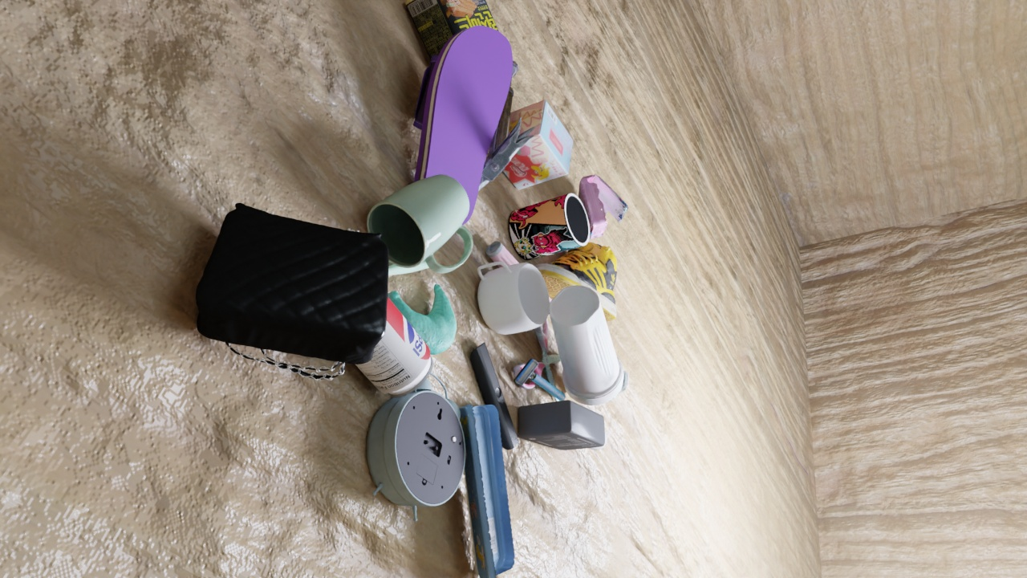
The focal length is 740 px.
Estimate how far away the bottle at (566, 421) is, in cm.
107.9
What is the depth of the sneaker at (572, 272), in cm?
119.7
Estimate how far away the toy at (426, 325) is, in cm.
87.7
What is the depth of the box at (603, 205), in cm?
125.1
